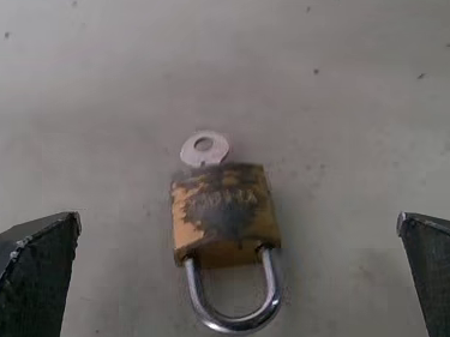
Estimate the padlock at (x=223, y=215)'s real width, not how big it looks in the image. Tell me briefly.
Maybe 24 millimetres.

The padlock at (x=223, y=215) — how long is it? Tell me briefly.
Roughly 40 millimetres.

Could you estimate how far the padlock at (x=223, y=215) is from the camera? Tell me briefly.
Looks like 105 millimetres.

